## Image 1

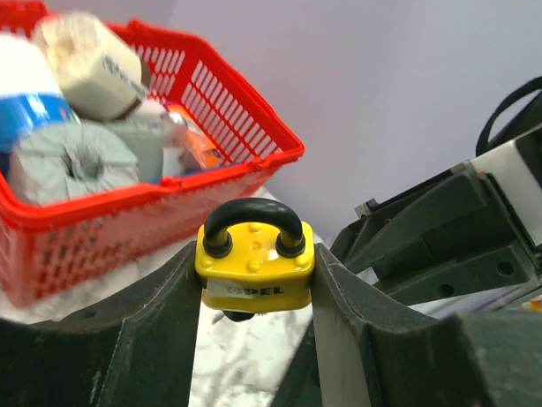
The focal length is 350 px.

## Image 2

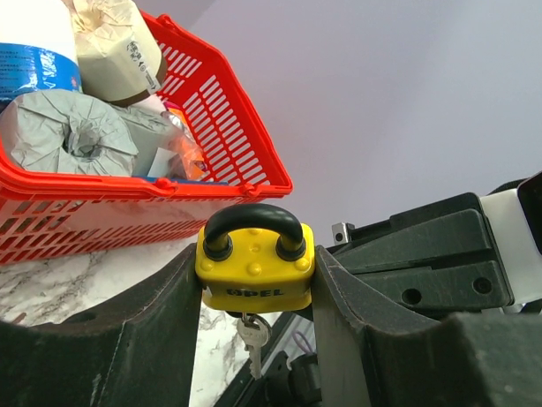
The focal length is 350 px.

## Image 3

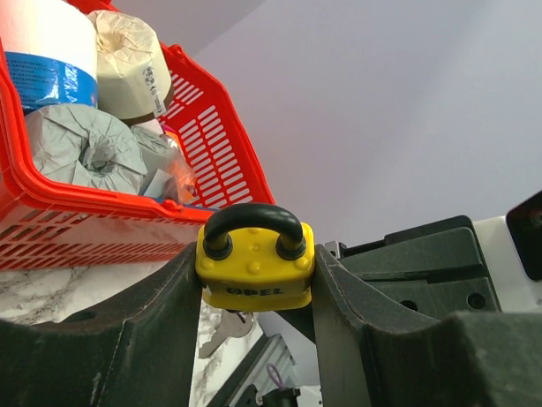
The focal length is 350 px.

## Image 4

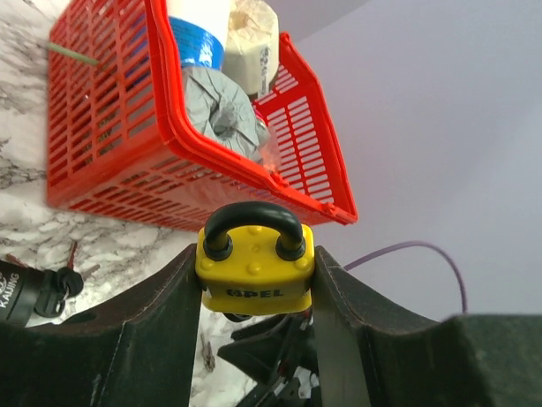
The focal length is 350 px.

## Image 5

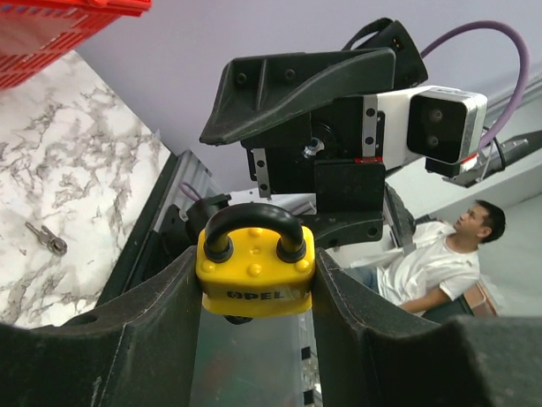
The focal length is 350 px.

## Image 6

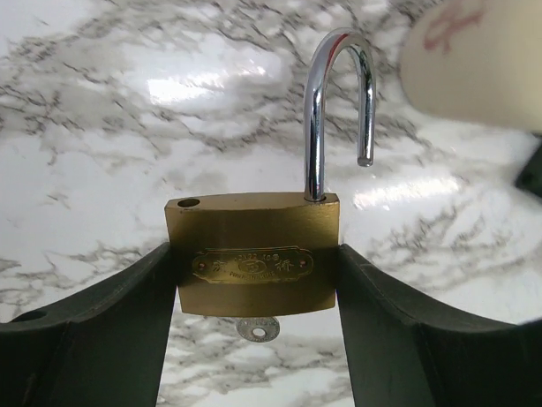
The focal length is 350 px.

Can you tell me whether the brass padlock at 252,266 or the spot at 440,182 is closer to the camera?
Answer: the brass padlock at 252,266
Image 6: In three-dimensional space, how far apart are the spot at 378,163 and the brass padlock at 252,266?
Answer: ~16.6 cm
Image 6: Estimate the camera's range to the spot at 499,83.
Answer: ~14.8 cm
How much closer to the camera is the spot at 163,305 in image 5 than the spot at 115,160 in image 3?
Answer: 24.6 cm
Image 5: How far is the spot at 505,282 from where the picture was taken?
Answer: ~232.6 cm
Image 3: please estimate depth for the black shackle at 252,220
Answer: ~10.5 cm
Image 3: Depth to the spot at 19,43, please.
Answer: ~30.6 cm
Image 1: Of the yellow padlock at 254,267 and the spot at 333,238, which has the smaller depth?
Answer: the yellow padlock at 254,267
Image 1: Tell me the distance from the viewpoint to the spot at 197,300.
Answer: ~12.6 cm
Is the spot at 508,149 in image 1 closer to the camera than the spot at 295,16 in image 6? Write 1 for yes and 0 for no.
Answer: 1
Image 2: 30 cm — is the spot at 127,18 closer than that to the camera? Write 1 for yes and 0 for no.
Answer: 0
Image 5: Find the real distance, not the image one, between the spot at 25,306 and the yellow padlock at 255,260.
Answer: ~38.1 cm
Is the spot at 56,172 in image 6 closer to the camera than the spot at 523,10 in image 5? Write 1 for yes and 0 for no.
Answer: 1
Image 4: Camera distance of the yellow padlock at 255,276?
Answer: ~11.8 cm
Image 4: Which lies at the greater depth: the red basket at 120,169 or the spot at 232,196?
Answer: the spot at 232,196
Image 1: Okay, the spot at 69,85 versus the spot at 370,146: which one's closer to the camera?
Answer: the spot at 69,85
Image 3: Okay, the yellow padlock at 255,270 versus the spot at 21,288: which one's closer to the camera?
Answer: the yellow padlock at 255,270
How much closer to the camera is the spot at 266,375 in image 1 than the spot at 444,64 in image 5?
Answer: 18.7 cm
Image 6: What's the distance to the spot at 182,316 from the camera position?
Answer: ~29.4 cm
